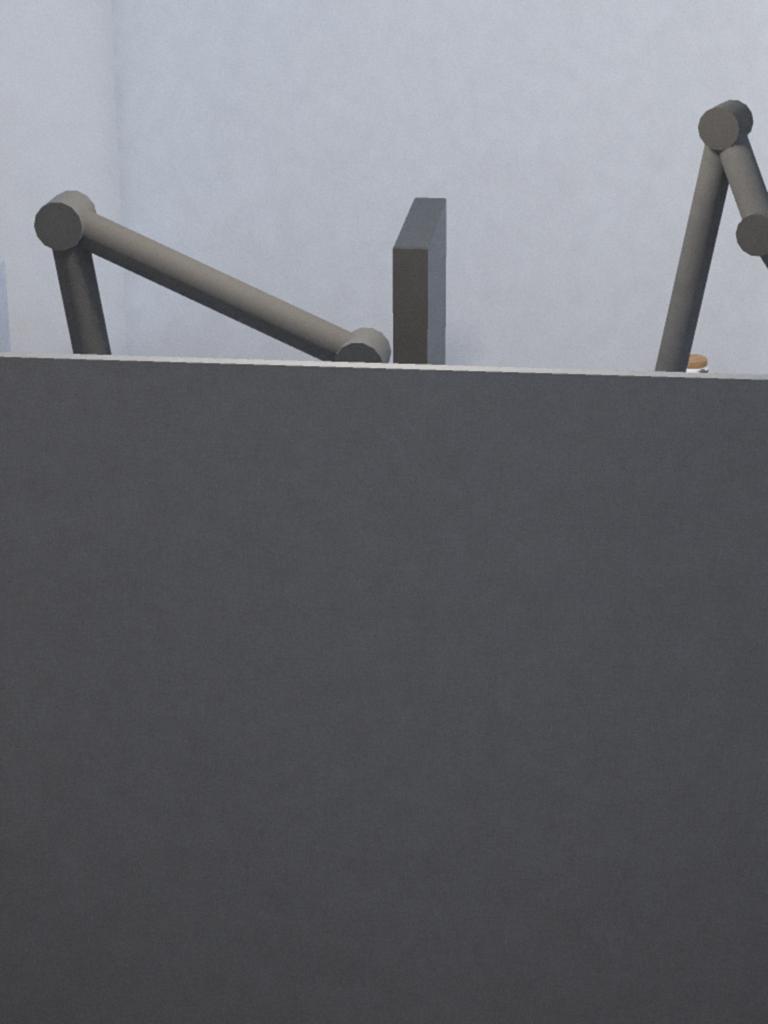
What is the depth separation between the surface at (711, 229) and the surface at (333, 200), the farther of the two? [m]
3.30 m

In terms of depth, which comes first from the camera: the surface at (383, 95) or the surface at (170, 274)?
the surface at (170, 274)

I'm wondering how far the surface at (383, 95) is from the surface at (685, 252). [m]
3.16 m

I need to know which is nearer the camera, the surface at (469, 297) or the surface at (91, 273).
the surface at (91, 273)

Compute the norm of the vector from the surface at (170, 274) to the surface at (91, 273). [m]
0.13 m

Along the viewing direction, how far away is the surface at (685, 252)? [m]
3.34 m

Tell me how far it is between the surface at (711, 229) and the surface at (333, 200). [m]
3.40 m

